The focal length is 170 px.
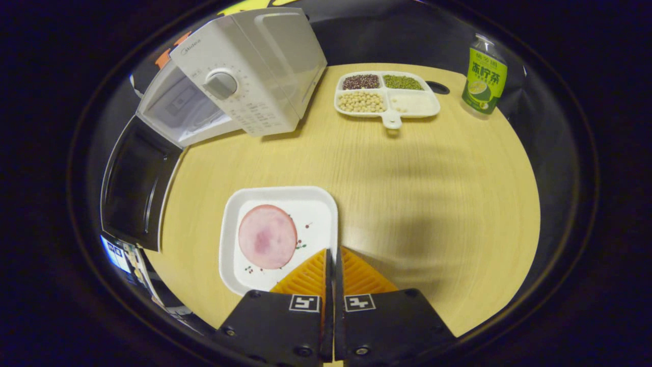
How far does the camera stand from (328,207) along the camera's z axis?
0.162m

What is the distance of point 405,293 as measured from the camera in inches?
2.37

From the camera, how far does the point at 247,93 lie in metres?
0.132

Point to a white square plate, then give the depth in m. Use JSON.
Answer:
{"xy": [316, 214], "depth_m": 0.164}

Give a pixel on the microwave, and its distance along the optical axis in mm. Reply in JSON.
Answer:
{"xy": [239, 86], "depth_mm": 120}

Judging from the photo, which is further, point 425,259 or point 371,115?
point 371,115

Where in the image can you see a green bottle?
[484, 76]

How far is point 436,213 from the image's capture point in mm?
134

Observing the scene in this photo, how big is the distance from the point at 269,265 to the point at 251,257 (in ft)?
0.089

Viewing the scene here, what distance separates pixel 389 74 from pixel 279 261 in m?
0.375

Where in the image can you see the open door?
(135, 188)

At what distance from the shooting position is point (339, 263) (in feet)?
0.367

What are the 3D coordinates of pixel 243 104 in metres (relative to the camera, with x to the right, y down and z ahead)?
(-0.100, -0.112, 0.150)

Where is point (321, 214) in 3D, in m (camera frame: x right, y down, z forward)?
(-0.007, 0.031, 0.163)

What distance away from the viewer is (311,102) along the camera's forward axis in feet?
0.806

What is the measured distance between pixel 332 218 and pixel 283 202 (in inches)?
2.41

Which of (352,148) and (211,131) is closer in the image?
(352,148)

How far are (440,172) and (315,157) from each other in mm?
151

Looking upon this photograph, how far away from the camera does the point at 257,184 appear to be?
205mm

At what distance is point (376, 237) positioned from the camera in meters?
0.143

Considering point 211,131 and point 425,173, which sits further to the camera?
point 211,131
